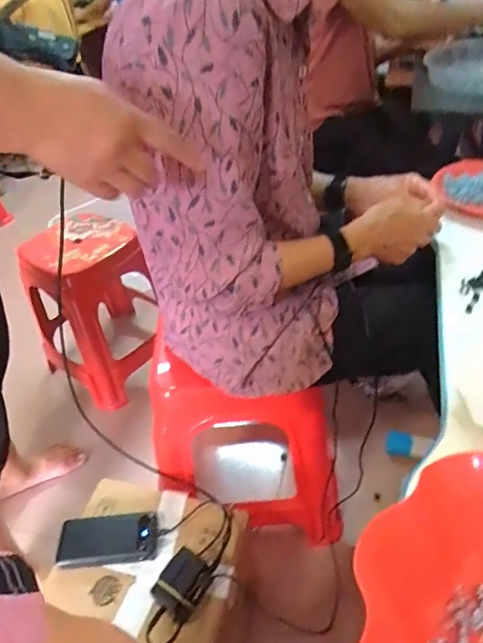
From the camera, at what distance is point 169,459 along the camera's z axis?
875mm

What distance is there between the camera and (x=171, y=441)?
0.858 meters

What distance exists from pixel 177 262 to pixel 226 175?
0.403 ft

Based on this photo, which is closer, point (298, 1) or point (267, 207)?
point (298, 1)

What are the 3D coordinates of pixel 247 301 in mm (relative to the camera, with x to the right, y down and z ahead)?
(7, -25, 600)

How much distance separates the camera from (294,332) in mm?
686

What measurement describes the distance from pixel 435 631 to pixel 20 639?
24.1 cm

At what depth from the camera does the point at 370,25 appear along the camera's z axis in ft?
3.522

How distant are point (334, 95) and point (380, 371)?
2.284 feet

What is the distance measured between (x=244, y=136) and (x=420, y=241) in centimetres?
31.1

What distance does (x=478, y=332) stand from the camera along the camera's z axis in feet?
1.925

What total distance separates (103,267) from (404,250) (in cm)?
77.5

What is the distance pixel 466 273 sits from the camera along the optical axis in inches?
26.48

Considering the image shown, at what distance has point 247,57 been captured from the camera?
45.8 centimetres

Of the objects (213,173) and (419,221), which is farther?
(419,221)

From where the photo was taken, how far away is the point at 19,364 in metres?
1.417

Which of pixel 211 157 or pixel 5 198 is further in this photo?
pixel 5 198

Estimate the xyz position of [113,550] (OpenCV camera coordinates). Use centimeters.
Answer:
(-20.3, 36.5, 76.1)

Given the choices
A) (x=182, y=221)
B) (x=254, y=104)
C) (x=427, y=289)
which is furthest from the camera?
(x=427, y=289)

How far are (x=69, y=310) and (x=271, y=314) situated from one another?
28.95 inches

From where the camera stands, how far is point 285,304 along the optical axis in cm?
69.3

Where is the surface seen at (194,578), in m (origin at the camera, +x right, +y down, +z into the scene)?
(-0.067, 0.370, 0.687)

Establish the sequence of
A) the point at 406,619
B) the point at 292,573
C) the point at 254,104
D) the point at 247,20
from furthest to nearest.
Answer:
the point at 292,573 → the point at 254,104 → the point at 247,20 → the point at 406,619
